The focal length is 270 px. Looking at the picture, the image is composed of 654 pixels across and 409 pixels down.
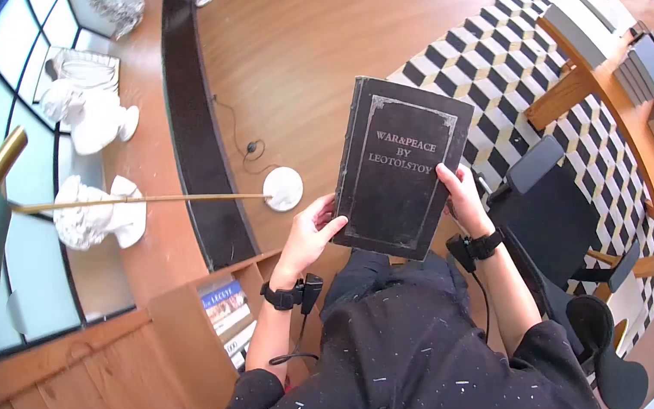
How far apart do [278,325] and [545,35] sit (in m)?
2.00

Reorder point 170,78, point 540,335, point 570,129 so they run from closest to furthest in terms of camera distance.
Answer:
1. point 540,335
2. point 570,129
3. point 170,78

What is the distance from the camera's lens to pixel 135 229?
1186 mm

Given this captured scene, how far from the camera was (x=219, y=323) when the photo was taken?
2.402 feet

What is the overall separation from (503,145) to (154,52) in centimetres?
227.6

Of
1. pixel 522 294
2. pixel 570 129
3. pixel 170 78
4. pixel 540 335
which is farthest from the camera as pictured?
pixel 170 78

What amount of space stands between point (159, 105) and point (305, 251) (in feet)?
4.75

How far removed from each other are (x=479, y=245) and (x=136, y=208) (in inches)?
59.62

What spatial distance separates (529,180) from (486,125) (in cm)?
76.2

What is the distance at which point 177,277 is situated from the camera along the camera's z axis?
3.848 ft

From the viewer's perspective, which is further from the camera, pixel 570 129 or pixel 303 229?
pixel 570 129

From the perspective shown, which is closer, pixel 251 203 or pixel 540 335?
pixel 540 335

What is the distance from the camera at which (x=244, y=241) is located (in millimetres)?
1462

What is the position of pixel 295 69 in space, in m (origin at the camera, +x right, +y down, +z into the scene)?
(-0.211, -0.869, 1.543)

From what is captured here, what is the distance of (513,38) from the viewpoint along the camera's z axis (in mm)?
1085

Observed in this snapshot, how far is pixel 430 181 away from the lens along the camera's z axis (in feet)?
1.21

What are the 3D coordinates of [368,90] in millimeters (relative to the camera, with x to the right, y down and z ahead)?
(55, -156, 334)

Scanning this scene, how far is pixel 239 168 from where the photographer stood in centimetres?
162.4

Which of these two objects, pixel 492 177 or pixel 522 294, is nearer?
pixel 522 294

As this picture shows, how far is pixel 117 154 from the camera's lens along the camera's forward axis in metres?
1.40

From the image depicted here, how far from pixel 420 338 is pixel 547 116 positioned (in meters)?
1.56

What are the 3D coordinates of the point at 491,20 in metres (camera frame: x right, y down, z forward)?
(0.987, -1.175, 1.110)

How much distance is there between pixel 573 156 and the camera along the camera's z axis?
1.04 metres
